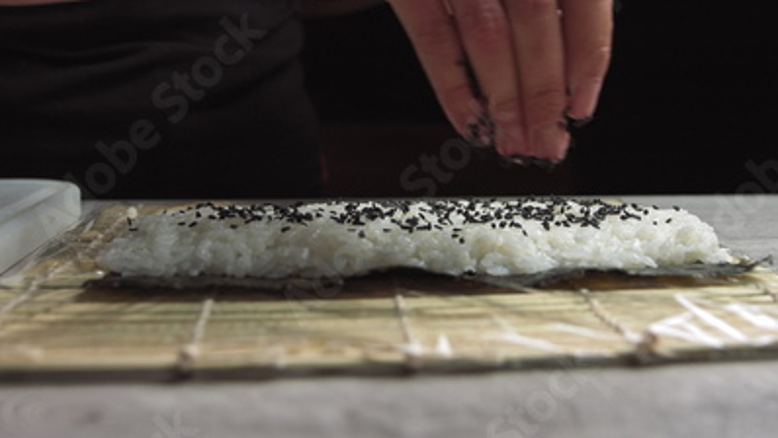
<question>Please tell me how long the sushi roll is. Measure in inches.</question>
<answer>7.3 inches</answer>
